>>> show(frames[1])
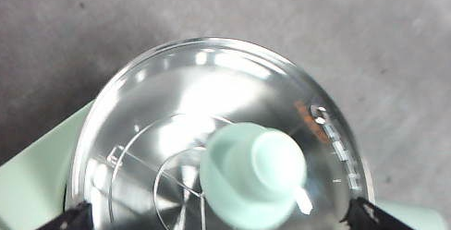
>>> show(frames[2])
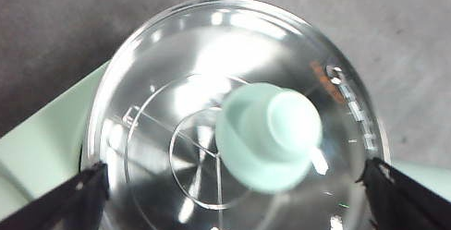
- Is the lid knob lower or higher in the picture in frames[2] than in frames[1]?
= higher
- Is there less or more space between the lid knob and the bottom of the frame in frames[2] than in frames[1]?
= more
